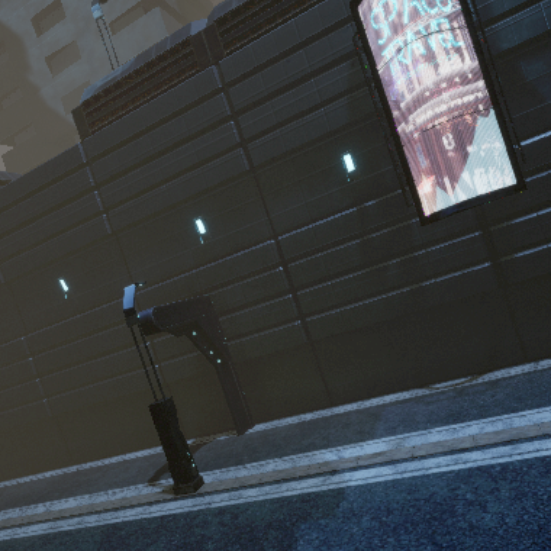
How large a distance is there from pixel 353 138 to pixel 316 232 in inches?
119

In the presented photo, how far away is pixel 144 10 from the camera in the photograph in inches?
1295

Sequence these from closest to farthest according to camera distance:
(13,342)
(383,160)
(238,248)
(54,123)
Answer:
(383,160) < (238,248) < (13,342) < (54,123)

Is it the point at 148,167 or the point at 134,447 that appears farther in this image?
the point at 134,447

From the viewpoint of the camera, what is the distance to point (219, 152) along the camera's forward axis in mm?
15825

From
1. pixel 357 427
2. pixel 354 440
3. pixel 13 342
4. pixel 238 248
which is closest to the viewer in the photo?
pixel 354 440

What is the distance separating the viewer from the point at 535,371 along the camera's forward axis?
12283 millimetres

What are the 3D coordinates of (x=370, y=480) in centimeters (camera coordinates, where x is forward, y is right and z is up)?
(909, 192, -417)

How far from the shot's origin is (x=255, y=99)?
15244 mm

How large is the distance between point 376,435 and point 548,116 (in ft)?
31.4

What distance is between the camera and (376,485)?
8.83m

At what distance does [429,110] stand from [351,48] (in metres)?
2.94

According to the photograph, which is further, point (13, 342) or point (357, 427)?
point (13, 342)

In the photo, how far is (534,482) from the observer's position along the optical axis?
7.23 meters

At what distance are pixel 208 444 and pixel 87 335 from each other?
6.88 meters

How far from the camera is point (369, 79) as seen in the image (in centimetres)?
1406

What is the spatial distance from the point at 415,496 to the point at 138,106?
15519 millimetres

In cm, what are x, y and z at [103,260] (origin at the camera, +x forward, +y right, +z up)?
(1797, -665, 51)

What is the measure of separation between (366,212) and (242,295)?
4.91m

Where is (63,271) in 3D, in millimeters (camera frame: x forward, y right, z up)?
(18684, -8570, 70)

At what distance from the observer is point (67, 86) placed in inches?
1380

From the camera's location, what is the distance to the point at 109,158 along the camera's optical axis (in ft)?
56.7

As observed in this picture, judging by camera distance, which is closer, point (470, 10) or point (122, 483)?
point (470, 10)
